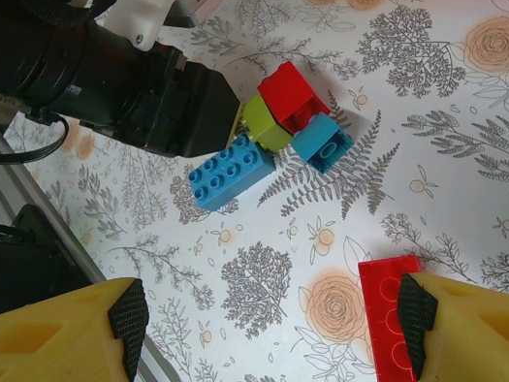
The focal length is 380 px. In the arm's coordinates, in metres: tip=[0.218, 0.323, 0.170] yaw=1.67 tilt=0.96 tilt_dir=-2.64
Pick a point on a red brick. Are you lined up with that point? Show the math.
Red brick: pixel (381, 303)
Where the gripper would land if lowered straight down: (393, 302)
Gap right in the image ≈ -0.007 m
Gap up in the image ≈ 0.000 m
Image right, in the arm's axes = (cos(yaw), sin(yaw)) = (cos(1.67), sin(1.67)) = (-0.099, 0.995)
Image up, in the arm's axes = (-sin(yaw), cos(yaw)) = (-0.995, -0.099)
Move = gap right · image right + gap up · image up = -0.007 · (-0.099, 0.995) + 0.000 · (-0.995, -0.099) = (0.001, -0.007) m
Target = tip + move = (0.218, 0.323) + (0.001, -0.007) = (0.219, 0.316) m
Length of the move = √(0.001² + (-0.007)²) = 0.007 m
Lined up (within 0.02 m)? 0.007 < 0.02, so yes
